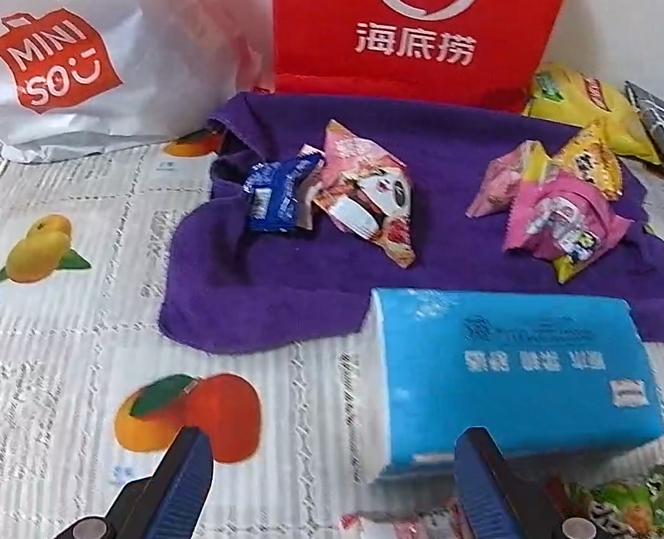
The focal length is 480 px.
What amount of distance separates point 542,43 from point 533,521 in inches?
15.06

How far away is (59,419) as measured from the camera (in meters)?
0.230

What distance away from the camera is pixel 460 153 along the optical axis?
0.395m

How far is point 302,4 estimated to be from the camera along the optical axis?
1.062 ft

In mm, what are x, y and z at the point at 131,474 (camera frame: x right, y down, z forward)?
(-105, 105, 217)

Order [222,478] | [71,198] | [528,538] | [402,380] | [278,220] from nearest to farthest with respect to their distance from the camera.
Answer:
1. [528,538]
2. [402,380]
3. [222,478]
4. [278,220]
5. [71,198]

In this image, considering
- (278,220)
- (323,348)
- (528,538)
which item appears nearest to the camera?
(528,538)

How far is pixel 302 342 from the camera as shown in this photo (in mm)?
274

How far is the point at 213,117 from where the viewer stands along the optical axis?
351mm

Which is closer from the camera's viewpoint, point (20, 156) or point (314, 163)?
point (314, 163)

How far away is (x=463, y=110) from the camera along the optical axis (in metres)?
0.386

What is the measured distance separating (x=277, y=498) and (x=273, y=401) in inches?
2.12

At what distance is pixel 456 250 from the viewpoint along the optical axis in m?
0.323

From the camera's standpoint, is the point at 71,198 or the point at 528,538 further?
the point at 71,198

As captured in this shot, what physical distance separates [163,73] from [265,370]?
23.3cm

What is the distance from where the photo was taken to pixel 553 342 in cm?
21.5

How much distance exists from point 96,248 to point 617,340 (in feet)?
1.103

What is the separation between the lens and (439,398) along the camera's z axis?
19.5 centimetres

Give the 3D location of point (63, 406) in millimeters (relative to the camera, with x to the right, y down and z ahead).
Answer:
(-155, 76, 235)

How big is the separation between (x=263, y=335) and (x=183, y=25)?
23.8cm

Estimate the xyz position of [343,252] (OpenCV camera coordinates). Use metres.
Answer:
(0.007, -0.011, 0.314)

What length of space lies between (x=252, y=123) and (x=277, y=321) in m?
0.179
